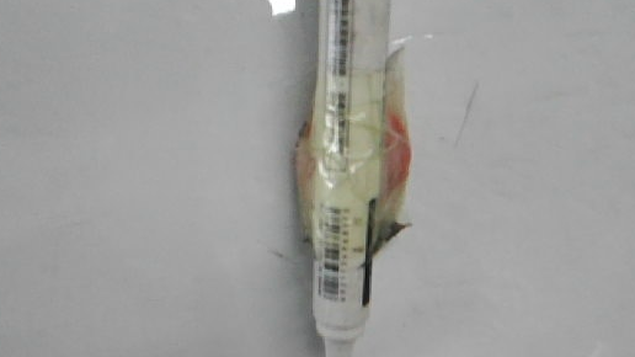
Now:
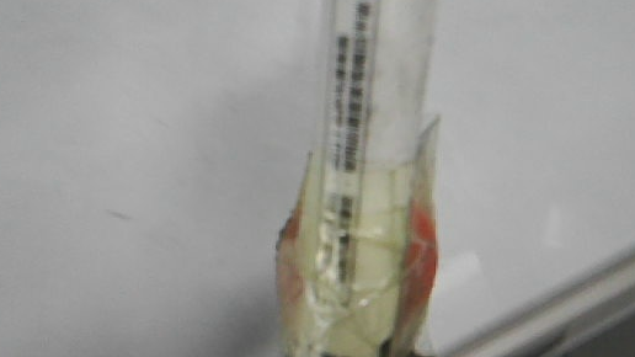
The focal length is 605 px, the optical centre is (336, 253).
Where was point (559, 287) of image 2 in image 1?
out of view
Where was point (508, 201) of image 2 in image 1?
[626, 314]
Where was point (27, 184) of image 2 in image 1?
[218, 211]
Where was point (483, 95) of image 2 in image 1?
[623, 210]
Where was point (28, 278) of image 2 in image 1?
[189, 297]
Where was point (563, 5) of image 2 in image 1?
out of view
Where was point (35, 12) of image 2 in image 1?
[273, 69]
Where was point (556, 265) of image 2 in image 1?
out of view
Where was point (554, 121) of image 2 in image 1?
out of view
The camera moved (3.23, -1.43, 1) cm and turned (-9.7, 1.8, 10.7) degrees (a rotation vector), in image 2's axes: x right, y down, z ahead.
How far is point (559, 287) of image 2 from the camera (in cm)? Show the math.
In image 1: out of view, so can't triangulate
Depth ~ 21.4 cm
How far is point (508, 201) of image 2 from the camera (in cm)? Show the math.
In image 1: (626, 314)
Lens distortion: small
Corrected for the turn = (626, 314) rotated by (9.7, -1.8, -10.7) degrees = (601, 159)
Parallax in x = 601 - 508 = 93 px
Pixels from centre = 601 - 336 = 265 px
Depth = (focal length * move right - pixels from centre * move ahead) / parallax = (605 * 3.23 - 265 * 1) / 93 = (1954.15 - 265) / 93 = 1689.15 / 93 = 18.2 cm
